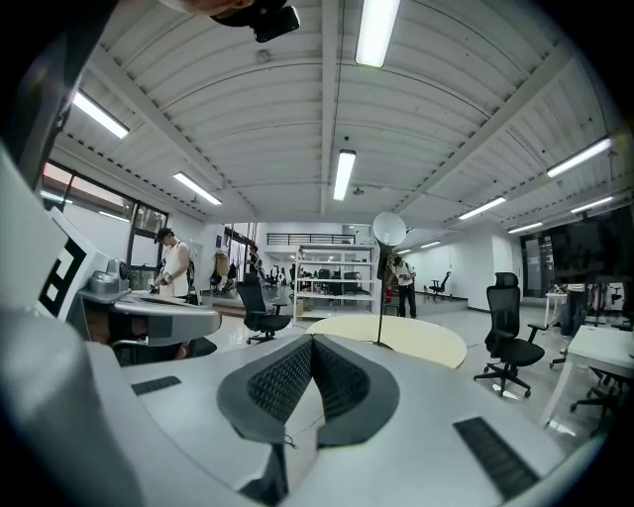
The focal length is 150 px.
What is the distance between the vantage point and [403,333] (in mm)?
927

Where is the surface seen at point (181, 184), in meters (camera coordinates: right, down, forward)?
(-3.118, -1.730, 2.633)

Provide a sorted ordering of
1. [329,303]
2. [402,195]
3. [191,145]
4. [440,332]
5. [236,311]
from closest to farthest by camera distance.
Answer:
[440,332], [191,145], [402,195], [236,311], [329,303]

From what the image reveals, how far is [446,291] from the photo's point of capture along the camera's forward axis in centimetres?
467.8

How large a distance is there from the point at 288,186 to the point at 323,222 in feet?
5.379

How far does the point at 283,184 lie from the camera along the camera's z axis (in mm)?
3009

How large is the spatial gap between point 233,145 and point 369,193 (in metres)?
2.836

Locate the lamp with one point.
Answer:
[381,296]

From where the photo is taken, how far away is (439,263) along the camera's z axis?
4.822m

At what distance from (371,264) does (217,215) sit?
517.9cm

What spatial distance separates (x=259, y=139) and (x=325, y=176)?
119.4 cm

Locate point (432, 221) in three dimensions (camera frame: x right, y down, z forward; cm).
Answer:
(383.2, -121.0, 411.6)

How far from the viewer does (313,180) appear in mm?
2850

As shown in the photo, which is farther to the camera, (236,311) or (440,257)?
(440,257)

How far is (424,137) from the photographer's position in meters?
1.435

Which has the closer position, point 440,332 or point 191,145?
point 440,332

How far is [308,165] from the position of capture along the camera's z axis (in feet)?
7.851

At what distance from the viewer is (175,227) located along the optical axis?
11.400 ft
